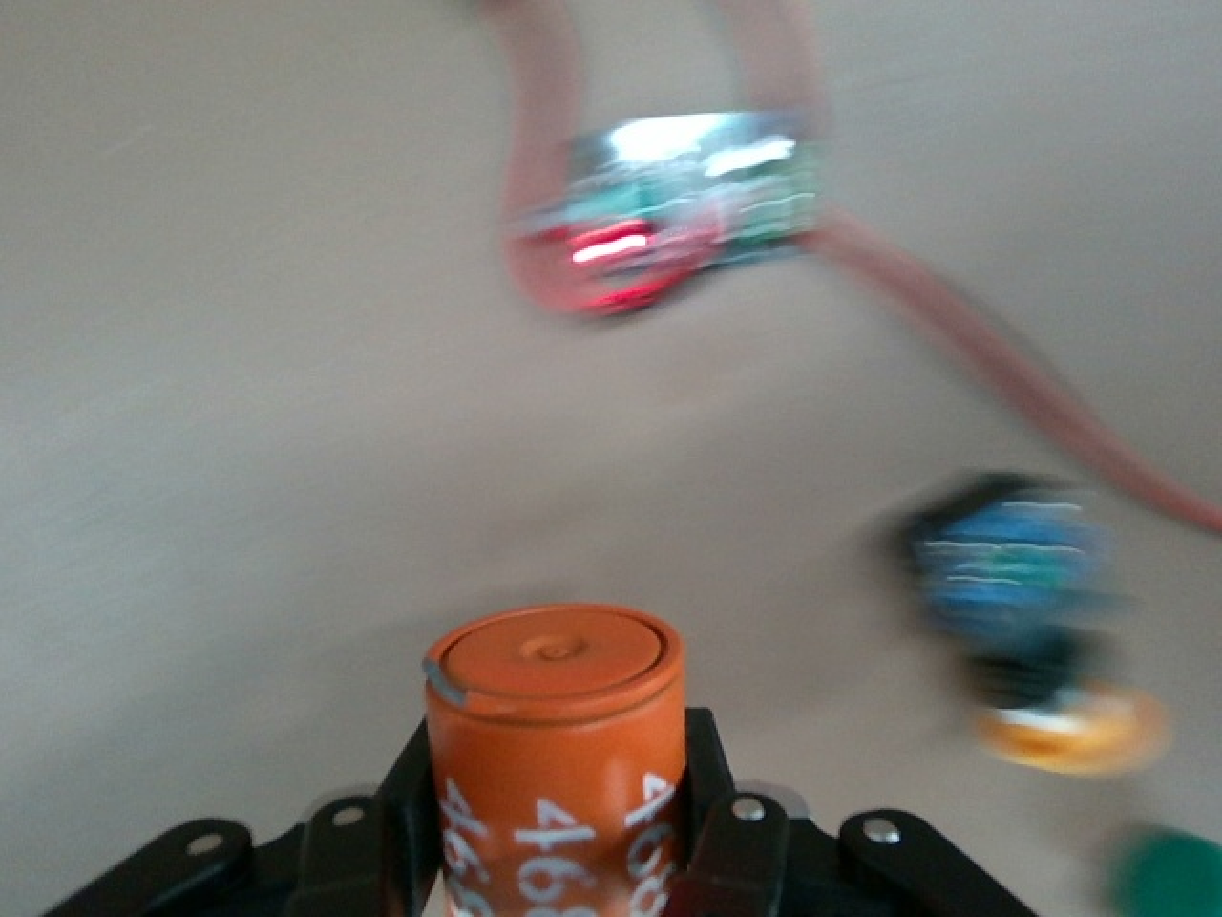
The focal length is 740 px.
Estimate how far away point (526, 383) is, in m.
0.192
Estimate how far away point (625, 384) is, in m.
0.196
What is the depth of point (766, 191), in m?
0.182
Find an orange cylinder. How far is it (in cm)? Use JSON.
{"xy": [554, 702], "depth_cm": 11.0}
